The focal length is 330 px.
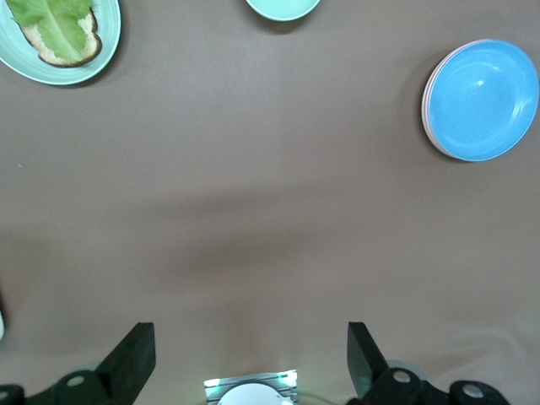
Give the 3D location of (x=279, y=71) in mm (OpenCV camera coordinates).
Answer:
(12, -224, 542)

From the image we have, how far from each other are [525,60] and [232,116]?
20.09 inches

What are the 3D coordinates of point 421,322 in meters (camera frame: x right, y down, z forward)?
(0.322, 0.253, 0.704)

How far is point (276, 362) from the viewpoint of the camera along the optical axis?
2.267 feet

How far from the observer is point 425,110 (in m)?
0.565

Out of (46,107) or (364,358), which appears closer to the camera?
(364,358)

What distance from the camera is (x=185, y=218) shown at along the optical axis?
0.588 metres

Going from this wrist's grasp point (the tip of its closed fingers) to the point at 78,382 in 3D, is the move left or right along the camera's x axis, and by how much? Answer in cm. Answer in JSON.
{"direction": "left", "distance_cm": 5.1}

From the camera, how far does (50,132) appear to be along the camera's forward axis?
20.76 inches

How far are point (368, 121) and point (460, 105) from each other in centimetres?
17.0

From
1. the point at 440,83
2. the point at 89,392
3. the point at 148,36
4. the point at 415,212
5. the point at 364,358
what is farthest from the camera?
the point at 415,212

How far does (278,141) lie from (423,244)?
1.173 feet

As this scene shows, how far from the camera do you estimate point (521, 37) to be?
1.869ft

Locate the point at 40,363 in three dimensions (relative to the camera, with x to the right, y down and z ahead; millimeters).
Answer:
(-454, 306, 633)

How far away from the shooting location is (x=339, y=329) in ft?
2.250

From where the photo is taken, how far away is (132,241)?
588mm

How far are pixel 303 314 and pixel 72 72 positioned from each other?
58.9cm

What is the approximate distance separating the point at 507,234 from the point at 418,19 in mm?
460

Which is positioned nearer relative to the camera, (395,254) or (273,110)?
(273,110)

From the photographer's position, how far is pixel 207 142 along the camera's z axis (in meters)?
0.558

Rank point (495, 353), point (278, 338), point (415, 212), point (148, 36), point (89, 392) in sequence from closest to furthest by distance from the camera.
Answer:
point (89, 392), point (148, 36), point (415, 212), point (278, 338), point (495, 353)

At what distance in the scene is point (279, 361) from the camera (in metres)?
0.691

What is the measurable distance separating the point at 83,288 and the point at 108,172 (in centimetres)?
22.8

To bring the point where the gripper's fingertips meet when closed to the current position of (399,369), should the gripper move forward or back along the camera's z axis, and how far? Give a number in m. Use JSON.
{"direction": "back", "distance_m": 0.057}

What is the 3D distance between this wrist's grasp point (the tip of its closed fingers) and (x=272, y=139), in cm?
44.3

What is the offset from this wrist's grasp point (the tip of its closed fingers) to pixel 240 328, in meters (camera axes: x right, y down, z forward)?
(-0.054, 0.185, 0.496)
